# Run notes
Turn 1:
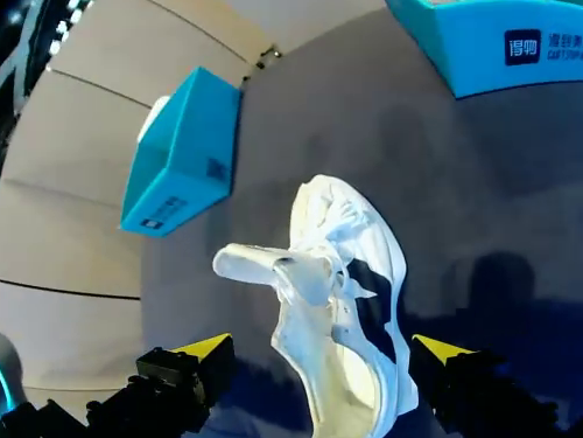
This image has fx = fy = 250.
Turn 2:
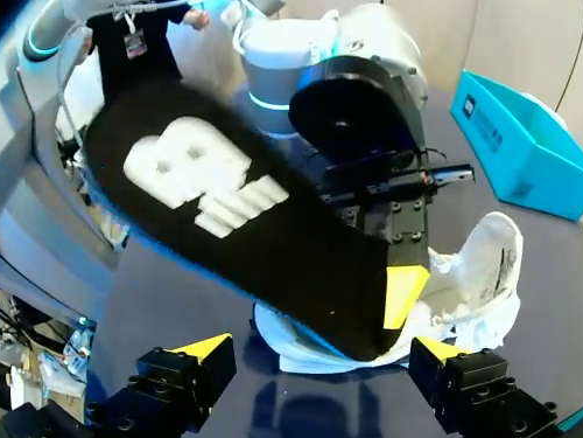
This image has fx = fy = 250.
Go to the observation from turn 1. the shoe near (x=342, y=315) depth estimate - 6.4 inches.
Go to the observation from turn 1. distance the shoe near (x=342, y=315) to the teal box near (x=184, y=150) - 14.9 inches.
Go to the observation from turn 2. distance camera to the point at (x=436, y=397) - 2.3 inches.
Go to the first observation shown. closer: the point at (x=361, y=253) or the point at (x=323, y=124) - The point at (x=361, y=253).
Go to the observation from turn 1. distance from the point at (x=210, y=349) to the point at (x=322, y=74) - 17.9 inches.
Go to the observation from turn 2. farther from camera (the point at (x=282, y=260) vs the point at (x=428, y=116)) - The point at (x=428, y=116).
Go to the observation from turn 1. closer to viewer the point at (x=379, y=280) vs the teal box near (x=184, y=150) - The point at (x=379, y=280).
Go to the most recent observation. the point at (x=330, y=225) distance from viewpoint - 4.5 inches.
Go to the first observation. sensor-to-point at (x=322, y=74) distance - 15.7 inches.
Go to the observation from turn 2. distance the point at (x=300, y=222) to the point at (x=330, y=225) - 0.8 inches.
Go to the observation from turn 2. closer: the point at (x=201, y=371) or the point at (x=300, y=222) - The point at (x=201, y=371).
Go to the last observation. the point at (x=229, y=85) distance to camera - 76.9 inches.
